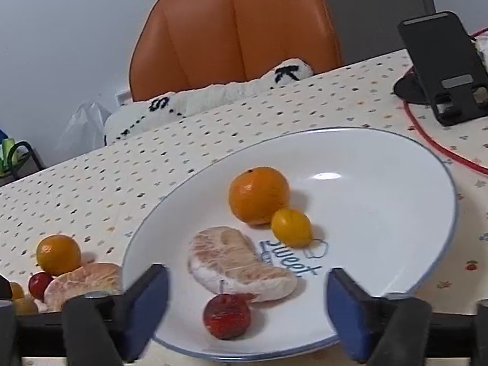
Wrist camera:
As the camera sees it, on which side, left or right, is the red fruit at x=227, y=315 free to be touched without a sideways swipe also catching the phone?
left
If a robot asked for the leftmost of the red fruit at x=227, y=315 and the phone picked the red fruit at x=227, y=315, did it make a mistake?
no
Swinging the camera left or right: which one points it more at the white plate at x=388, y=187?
right
